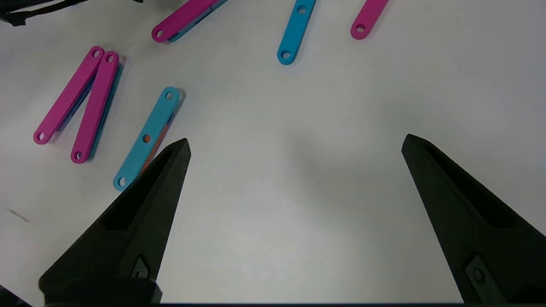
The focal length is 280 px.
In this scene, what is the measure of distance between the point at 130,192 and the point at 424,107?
24.9 centimetres

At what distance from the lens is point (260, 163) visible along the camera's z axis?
26.9cm

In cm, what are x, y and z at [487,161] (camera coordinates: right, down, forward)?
(18.0, 0.4, 23.4)

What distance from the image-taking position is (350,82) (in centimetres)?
26.6

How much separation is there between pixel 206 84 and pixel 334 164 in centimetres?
15.6

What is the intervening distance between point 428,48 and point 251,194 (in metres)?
0.22

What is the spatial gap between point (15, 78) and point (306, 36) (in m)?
0.36

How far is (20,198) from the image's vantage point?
1.033ft

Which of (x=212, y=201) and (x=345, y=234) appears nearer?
(x=345, y=234)

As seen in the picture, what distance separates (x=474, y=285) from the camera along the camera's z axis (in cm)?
7.8

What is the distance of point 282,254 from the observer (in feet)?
0.83

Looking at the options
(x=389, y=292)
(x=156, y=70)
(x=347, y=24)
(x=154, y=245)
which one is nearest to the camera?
(x=154, y=245)

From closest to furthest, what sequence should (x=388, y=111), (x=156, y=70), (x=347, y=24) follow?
(x=388, y=111) < (x=347, y=24) < (x=156, y=70)

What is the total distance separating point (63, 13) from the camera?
343 millimetres

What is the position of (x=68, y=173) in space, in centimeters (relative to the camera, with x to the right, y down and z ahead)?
(-23.2, 1.9, 30.8)

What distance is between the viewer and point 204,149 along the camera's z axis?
0.28m

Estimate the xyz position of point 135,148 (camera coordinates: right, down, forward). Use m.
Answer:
(-0.143, -0.009, 0.284)

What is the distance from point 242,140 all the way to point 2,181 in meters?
0.29

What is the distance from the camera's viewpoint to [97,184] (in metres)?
0.30

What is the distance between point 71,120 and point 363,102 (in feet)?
1.06

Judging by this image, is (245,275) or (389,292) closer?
(389,292)

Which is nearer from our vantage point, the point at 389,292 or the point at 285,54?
the point at 389,292

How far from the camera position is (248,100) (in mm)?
281
